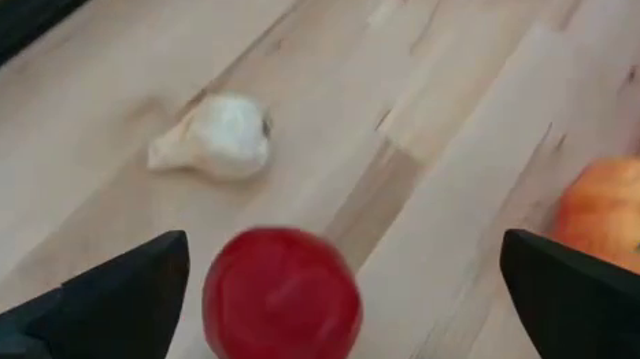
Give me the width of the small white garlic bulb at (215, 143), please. 39 mm
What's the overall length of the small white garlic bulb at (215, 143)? 56 mm
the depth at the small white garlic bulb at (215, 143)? 214 mm
